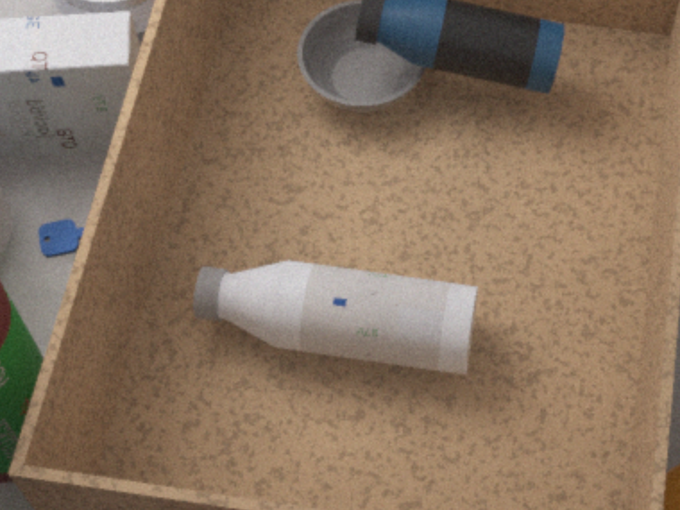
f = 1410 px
Q1. What's the range from the camera to pixel (215, 428)?
(A) 34.9 centimetres (B) 79.2 centimetres (C) 52.6 centimetres (D) 119.2 centimetres
A1. (B)

Q2. does the camera sit more than 150 centimetres from the bowl at (351, 63)
(A) No (B) Yes
A2. (A)

Q3. Checking: how far is pixel (382, 460) from my camera right now?
(A) 36.1 centimetres (B) 77.7 centimetres
A3. (B)

